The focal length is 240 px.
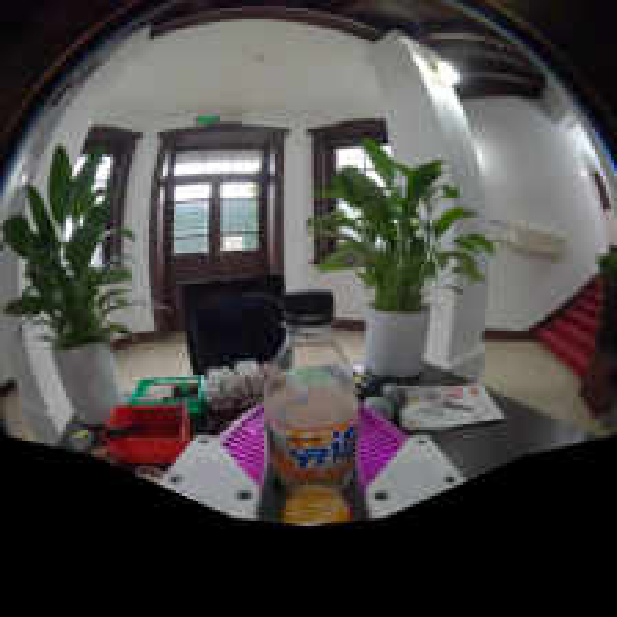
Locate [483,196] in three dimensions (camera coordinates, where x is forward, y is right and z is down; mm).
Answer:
(1052, 1057, -672)

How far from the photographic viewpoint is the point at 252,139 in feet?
9.402

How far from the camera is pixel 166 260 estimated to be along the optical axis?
3.012m

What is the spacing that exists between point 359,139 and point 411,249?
341.2 cm

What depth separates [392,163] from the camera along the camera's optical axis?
1.572ft

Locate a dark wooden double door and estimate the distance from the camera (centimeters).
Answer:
[218, 216], 317.0 centimeters

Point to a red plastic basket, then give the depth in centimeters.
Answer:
(150, 425), 29.8 centimeters

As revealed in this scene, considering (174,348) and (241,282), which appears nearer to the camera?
(241,282)

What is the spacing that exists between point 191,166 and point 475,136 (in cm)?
417.5

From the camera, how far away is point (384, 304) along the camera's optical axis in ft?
1.769

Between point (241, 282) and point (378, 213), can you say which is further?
point (241, 282)

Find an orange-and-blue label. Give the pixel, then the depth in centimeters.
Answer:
(315, 453), 10.0 centimeters

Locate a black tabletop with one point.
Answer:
(524, 420)

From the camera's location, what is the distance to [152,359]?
7.480 feet

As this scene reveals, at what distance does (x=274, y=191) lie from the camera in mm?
3094

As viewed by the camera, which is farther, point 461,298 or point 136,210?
point 136,210

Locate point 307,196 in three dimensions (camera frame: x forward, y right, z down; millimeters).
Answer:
(3224, -42, -1590)

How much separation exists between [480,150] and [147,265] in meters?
4.826

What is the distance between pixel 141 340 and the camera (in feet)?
9.377

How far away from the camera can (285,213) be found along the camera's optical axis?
10.427ft

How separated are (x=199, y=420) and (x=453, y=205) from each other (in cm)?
126.9
